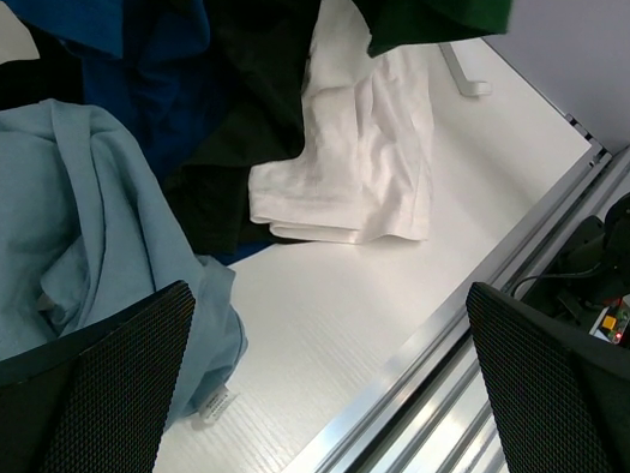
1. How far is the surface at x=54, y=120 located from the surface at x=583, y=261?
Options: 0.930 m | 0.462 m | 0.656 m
0.462 m
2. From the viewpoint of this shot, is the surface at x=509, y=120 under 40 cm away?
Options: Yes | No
No
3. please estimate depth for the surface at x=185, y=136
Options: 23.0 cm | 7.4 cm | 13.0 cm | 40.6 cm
40.6 cm
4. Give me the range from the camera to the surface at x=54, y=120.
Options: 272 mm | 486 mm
272 mm
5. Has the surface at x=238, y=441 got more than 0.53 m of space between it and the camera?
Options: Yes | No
No
